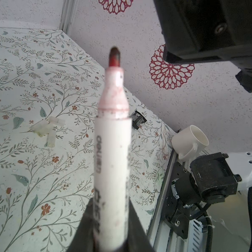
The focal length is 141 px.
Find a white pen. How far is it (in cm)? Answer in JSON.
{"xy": [111, 153], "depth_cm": 5.2}
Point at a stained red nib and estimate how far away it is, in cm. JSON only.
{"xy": [114, 57], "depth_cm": 5.5}
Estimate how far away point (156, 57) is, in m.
0.576
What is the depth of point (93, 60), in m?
0.646
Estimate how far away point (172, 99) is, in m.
0.602
